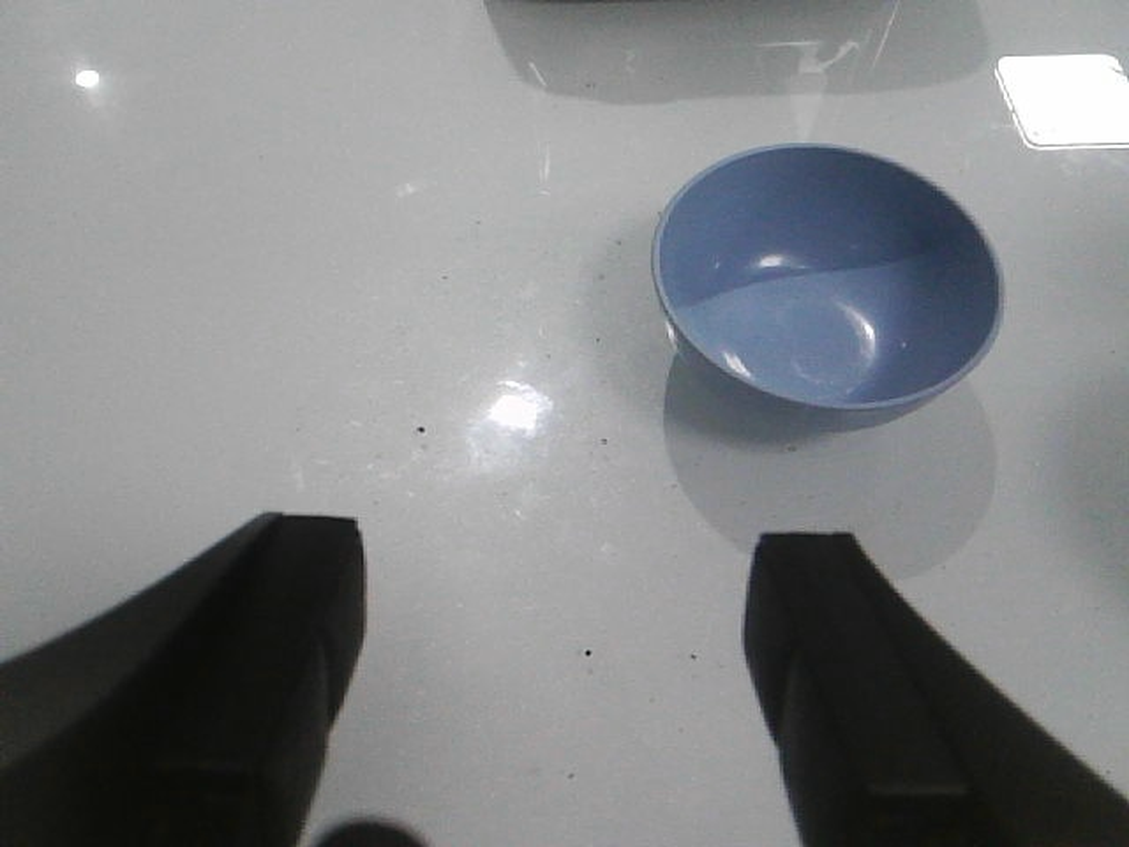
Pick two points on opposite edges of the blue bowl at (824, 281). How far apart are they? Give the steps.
Actual size ≈ 13.1 cm
Edge pixels: (655, 237), (998, 317)
Apparent size = √((998 − 655)² + (317 − 237)²) = 352 px
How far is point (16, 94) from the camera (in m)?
0.475
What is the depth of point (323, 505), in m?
0.346
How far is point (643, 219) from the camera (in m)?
0.425
